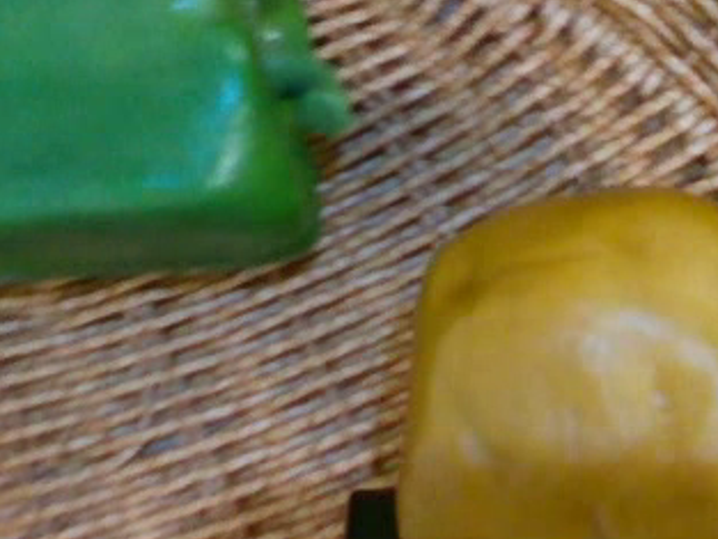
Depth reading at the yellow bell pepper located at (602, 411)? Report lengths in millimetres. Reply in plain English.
It's roughly 154 mm from the lens.
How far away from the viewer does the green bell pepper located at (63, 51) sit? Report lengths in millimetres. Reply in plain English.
Looks like 203 mm.
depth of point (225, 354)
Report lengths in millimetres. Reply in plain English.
260 mm or so.
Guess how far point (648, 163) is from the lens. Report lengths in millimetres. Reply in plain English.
245 mm, roughly.
